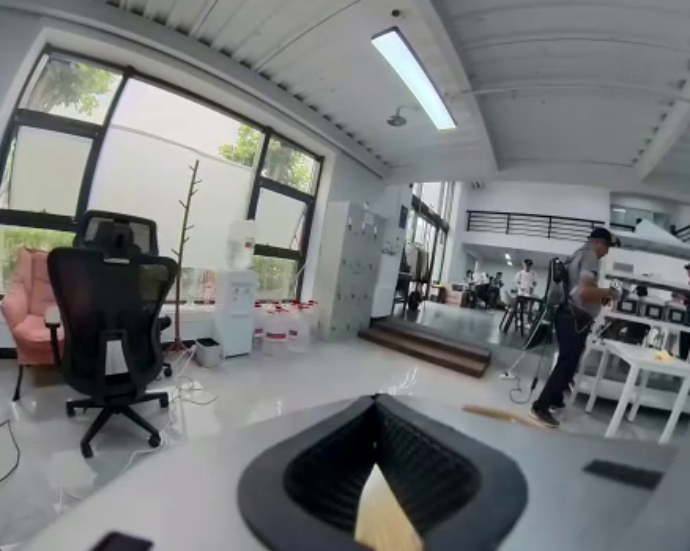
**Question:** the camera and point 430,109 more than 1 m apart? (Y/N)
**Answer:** Y

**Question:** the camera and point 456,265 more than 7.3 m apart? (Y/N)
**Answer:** N

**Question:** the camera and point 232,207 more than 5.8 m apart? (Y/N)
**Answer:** N

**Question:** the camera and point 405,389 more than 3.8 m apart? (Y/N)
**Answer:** N

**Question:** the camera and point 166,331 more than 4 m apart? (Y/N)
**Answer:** N

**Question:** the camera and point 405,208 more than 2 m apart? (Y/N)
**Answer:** Y

